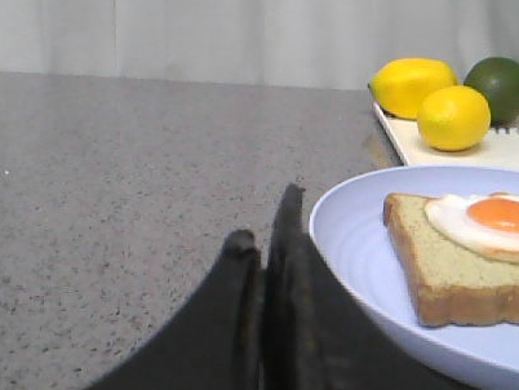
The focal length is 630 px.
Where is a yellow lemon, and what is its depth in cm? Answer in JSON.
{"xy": [399, 87], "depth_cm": 64.0}
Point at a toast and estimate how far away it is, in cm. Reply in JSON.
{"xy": [460, 287], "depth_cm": 29.7}
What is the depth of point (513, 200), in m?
0.356
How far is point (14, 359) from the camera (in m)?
0.269
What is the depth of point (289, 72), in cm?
79.7
